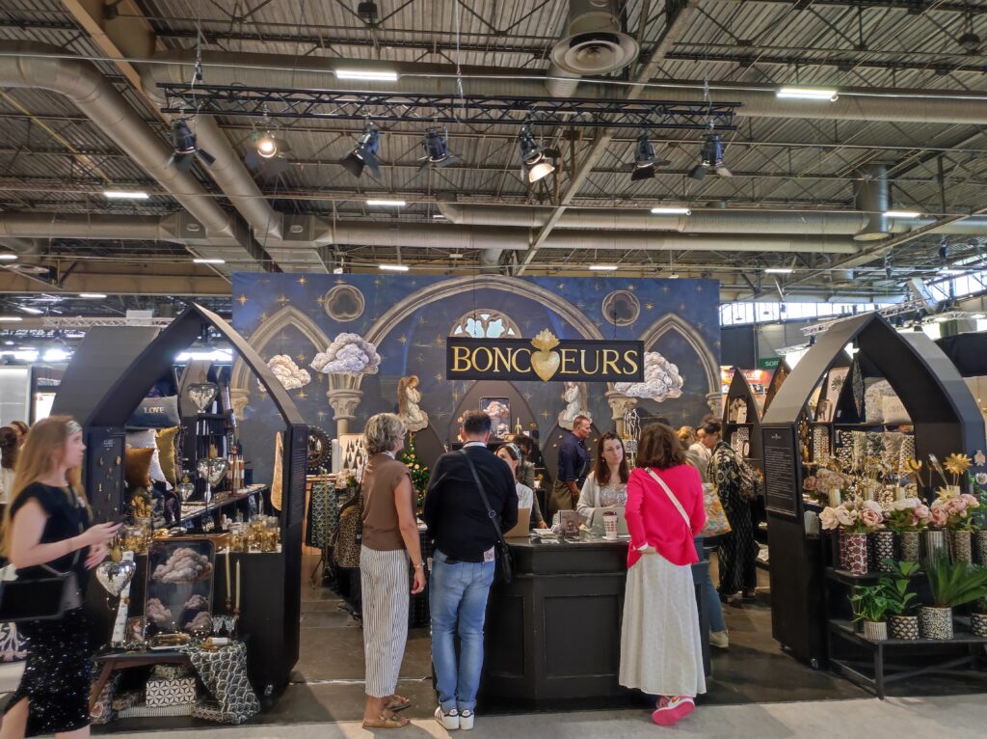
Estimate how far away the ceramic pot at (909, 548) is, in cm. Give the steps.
Edges: (910, 531), (910, 562)
Physical size ≈ 20.6 cm
Size in pixels = 562 − 531 = 31 px
Focal length ≈ 710 px
Depth = focal length × physical size ÷ size in pixels = 710 × 20.6 ÷ 31 = 471.8 cm
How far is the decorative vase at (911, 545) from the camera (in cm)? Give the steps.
Edges: (910, 531), (910, 562)
Physical size ≈ 20.6 cm
Size in pixels = 562 − 531 = 31 px
Depth = focal length × physical size ÷ size in pixels = 710 × 20.6 ÷ 31 = 471.8 cm
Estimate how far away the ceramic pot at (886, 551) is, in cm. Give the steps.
Edges: (883, 530), (886, 572)
Physical size ≈ 27.3 cm
Size in pixels = √((886 − 883)² + (572 − 530)²) = 42 px
Depth = focal length × physical size ÷ size in pixels = 710 × 27.3 ÷ 42 = 461.5 cm
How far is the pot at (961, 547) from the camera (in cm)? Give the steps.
Edges: (964, 529), (965, 563)
Physical size ≈ 22.6 cm
Size in pixels = √((965 − 964)² + (563 − 529)²) = 34 px
Depth = focal length × physical size ÷ size in pixels = 710 × 22.6 ÷ 34 = 471.9 cm
